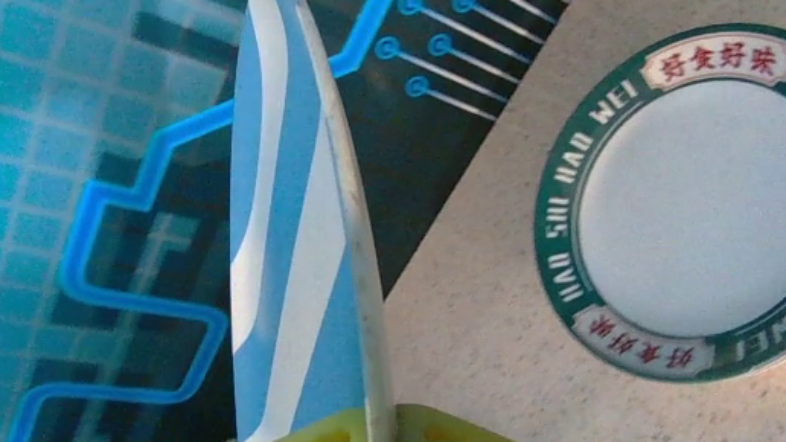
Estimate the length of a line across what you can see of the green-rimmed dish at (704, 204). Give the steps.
Real span ≈ 19.6 cm
Edge pixels: (698, 28), (698, 381)
Apparent span = 381 − 28 = 353 px
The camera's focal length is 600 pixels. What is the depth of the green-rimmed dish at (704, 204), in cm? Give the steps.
Distance = focal length × real span ÷ apparent span = 600 × 19.6 ÷ 353 = 33.3 cm
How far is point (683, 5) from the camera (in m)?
0.385
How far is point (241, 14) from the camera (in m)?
0.404
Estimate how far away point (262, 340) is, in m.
0.201
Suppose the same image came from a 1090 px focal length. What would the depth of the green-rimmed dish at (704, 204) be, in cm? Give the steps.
Distance = focal length × real span ÷ apparent span = 1090 × 19.6 ÷ 353 = 60.5 cm
